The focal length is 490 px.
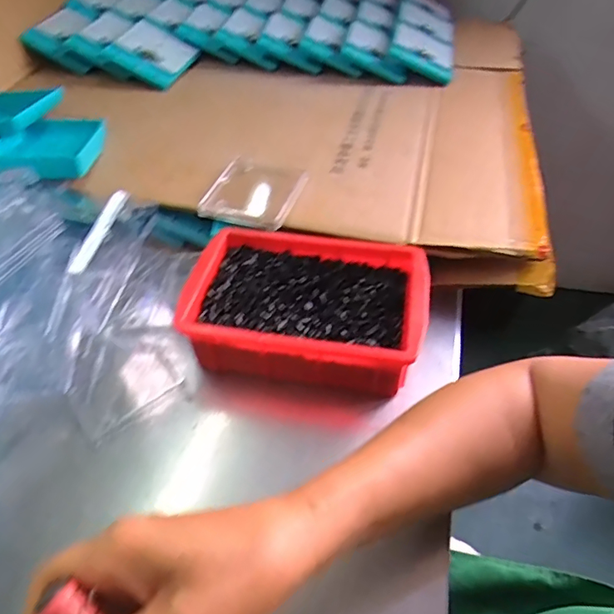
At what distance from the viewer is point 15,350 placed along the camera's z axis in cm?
42.1

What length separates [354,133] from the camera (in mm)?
611

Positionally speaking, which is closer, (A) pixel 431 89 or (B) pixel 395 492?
(B) pixel 395 492

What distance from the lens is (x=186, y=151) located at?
1.856 feet

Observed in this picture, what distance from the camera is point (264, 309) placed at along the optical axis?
435 millimetres

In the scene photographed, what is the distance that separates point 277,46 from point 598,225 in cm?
93.1

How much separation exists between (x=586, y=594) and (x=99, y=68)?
33.20 inches

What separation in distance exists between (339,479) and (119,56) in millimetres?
654

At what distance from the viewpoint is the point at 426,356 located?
444 millimetres

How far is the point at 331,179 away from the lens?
1.759ft

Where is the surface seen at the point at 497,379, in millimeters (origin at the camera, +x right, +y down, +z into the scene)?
(127, 48, 324)

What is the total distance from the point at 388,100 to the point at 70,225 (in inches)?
17.52

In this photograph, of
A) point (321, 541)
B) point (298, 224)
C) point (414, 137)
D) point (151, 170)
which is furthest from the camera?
point (414, 137)

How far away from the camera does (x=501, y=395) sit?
313 millimetres

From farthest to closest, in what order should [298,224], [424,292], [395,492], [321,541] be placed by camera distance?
[298,224], [424,292], [395,492], [321,541]

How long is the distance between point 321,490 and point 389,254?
0.268m

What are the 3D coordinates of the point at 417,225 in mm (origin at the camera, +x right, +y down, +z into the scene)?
(110, -82, 488)

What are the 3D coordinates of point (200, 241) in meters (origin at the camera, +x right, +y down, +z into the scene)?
(-0.113, -0.069, 0.519)

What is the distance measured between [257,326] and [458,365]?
0.181 metres

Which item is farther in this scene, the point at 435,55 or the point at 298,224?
the point at 435,55

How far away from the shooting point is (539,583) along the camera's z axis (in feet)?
1.485

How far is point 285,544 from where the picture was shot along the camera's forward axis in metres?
0.215

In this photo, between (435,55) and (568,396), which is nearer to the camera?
(568,396)
